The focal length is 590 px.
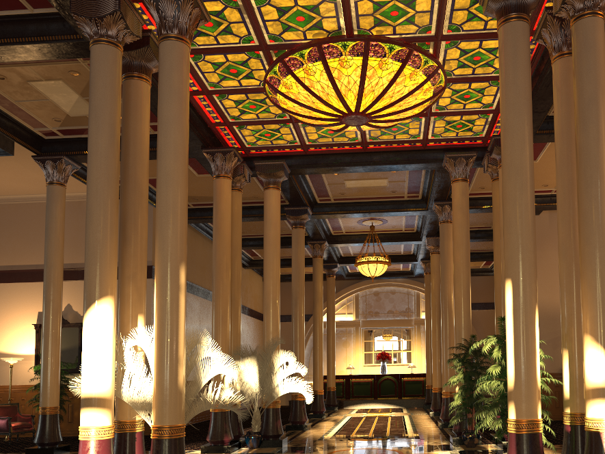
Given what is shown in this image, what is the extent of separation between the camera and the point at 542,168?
46.2 ft

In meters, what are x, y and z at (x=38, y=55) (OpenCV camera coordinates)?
(-3.61, -2.29, 9.07)

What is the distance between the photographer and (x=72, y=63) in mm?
9842

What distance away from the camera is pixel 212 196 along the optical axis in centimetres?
1644

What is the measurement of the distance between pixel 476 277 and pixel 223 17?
21879mm

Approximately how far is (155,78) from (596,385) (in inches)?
302

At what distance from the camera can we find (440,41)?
887 centimetres

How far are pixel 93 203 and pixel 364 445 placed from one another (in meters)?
7.13

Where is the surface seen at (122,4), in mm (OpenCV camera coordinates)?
(-2073, -2501, 7617)

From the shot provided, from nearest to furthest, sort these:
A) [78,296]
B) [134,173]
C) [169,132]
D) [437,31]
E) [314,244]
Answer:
[169,132]
[134,173]
[437,31]
[78,296]
[314,244]

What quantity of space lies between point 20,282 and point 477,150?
12.0 metres

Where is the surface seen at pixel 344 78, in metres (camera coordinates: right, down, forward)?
(0.61, -2.16, 9.26)

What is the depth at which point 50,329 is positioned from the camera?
12028 millimetres

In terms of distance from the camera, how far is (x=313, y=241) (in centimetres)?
2007

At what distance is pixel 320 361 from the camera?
19243 mm

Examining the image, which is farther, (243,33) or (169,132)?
(243,33)

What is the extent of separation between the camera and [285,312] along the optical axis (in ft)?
94.3

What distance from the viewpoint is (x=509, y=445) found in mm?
5912

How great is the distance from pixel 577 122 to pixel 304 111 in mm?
4731

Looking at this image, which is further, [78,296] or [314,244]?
[314,244]

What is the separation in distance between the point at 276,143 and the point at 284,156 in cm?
63

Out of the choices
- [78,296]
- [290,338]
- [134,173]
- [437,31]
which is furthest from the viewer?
[290,338]

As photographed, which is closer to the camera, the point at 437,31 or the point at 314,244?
the point at 437,31
